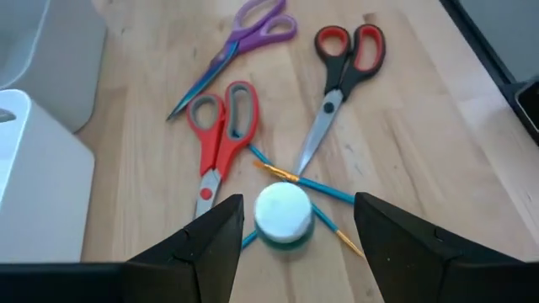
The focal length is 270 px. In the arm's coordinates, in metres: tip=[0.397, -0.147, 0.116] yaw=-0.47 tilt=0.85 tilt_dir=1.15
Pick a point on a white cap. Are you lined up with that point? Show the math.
White cap: pixel (283, 209)
Spot straight below the gripper: (296, 215)
Offset right in the image ≈ -0.006 m
Offset up in the image ≈ 0.003 m
Image right, in the arm's axes = (cos(yaw), sin(yaw)) = (cos(-0.47), sin(-0.47)) = (0.892, -0.453)
Image up, in the arm's axes = (-sin(yaw), cos(yaw)) = (0.453, 0.892)
Move = offset right * image right + offset up * image up = -0.006 * (0.892, -0.453) + 0.003 * (0.453, 0.892) = (-0.004, 0.005) m
Goal = tip + move = (0.397, -0.147) + (-0.004, 0.005) = (0.393, -0.142) m
Distance to move = sqrt((-0.004)^2 + 0.005^2) = 0.006 m
Lined up (within 0.02 m)? 0.006 < 0.02, so yes
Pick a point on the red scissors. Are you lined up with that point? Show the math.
Red scissors: pixel (223, 142)
Spot straight below the gripper: (296, 215)
Offset right in the image ≈ -0.061 m
Offset up in the image ≈ 0.093 m
Image right, in the arm's axes = (cos(yaw), sin(yaw)) = (cos(-0.47), sin(-0.47)) = (0.892, -0.453)
Image up, in the arm's axes = (-sin(yaw), cos(yaw)) = (0.453, 0.892)
Move = offset right * image right + offset up * image up = -0.061 * (0.892, -0.453) + 0.093 * (0.453, 0.892) = (-0.012, 0.111) m
Goal = tip + move = (0.397, -0.147) + (-0.012, 0.111) = (0.385, -0.036) m
Distance to move = sqrt((-0.012)^2 + 0.111^2) = 0.112 m
Lined up (within 0.02 m)? 0.112 >= 0.02, so no
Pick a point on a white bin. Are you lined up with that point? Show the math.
White bin: pixel (53, 29)
Spot straight below the gripper: (296, 215)
Offset right in the image ≈ -0.214 m
Offset up in the image ≈ 0.184 m
Image right, in the arm's axes = (cos(yaw), sin(yaw)) = (cos(-0.47), sin(-0.47)) = (0.892, -0.453)
Image up, in the arm's axes = (-sin(yaw), cos(yaw)) = (0.453, 0.892)
Move = offset right * image right + offset up * image up = -0.214 * (0.892, -0.453) + 0.184 * (0.453, 0.892) = (-0.108, 0.261) m
Goal = tip + move = (0.397, -0.147) + (-0.108, 0.261) = (0.289, 0.114) m
Distance to move = sqrt((-0.108)^2 + 0.261^2) = 0.282 m
Lined up (within 0.02 m)? 0.282 >= 0.02, so no
